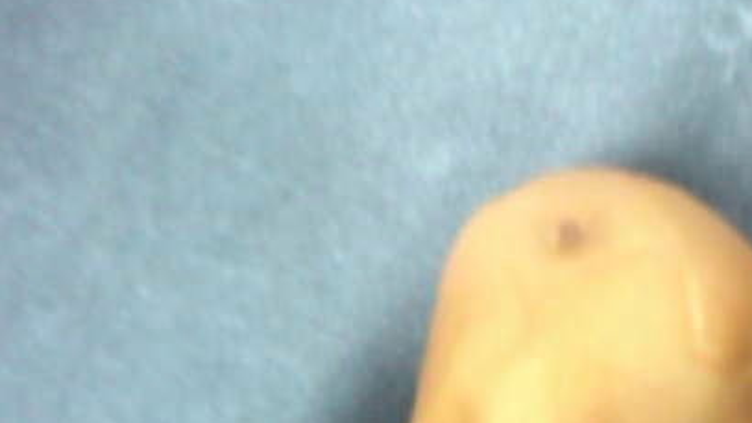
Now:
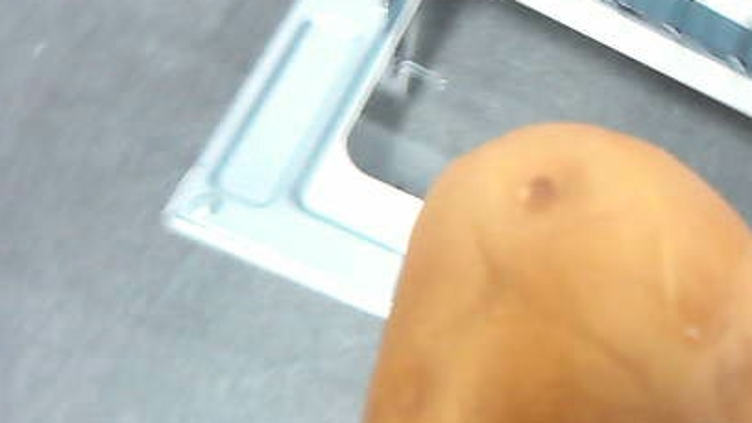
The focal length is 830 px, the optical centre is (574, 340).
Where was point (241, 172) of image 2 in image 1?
out of view
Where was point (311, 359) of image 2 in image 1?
out of view
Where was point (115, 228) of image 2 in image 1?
out of view
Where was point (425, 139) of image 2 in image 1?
out of view
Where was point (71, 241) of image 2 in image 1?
out of view
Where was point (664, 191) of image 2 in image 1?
moved
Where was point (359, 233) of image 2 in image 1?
out of view
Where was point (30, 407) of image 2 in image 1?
out of view
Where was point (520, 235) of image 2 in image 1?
moved
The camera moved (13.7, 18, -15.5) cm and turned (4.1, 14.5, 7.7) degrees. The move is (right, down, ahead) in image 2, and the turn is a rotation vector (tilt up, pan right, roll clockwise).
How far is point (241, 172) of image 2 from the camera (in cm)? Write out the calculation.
In image 1: out of view, so can't triangulate
Depth by eye ≈ 25.1 cm
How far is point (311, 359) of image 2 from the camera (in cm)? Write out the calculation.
In image 1: out of view, so can't triangulate
Depth by eye ≈ 28.6 cm
